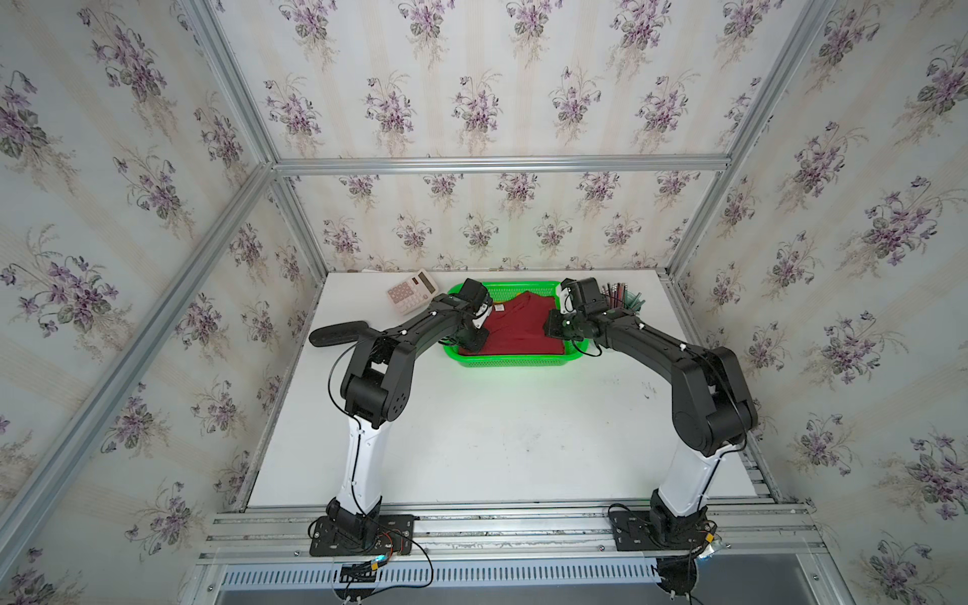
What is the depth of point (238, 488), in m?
0.844
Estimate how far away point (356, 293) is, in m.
1.171
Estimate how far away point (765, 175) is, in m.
0.879
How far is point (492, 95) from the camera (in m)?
0.871
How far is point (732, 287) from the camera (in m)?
1.014
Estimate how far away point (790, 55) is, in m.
0.772
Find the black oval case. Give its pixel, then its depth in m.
(334, 334), 1.032 m
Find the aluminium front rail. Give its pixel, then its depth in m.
(761, 527), 0.772 m
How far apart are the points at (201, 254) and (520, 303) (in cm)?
73.6
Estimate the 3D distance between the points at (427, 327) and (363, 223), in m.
0.629
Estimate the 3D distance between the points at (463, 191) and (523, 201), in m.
0.180
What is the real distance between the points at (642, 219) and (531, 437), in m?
0.745
